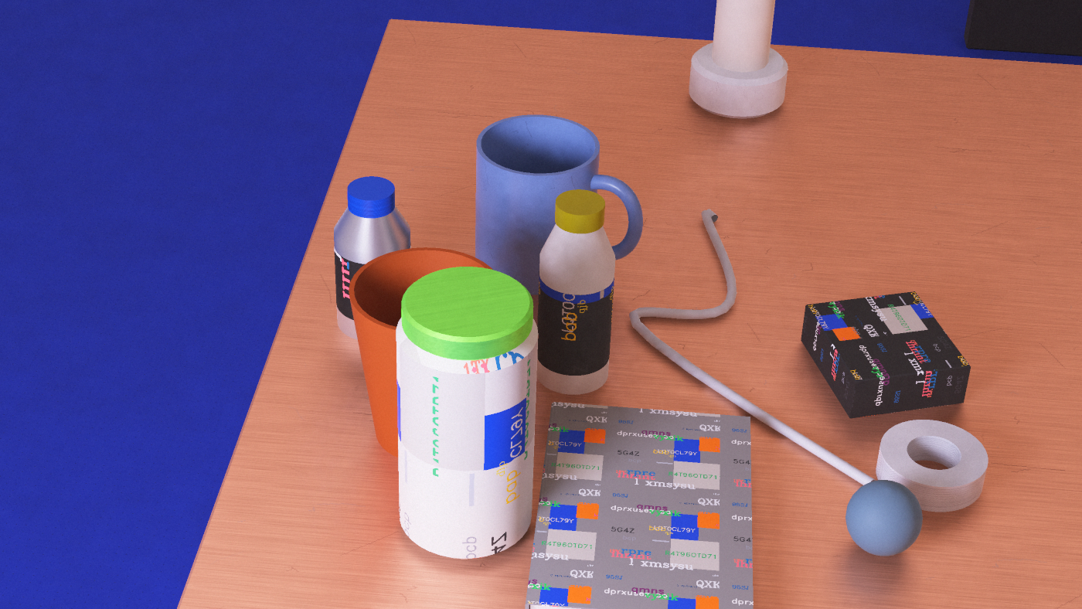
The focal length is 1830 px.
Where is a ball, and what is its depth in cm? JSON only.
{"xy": [883, 518], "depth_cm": 101.6}
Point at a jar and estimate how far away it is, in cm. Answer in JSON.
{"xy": [466, 411], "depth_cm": 96.3}
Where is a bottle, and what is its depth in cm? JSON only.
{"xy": [576, 297], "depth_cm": 111.6}
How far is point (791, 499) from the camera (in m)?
1.080
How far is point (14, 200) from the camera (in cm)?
266.6
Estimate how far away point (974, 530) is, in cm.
106.3
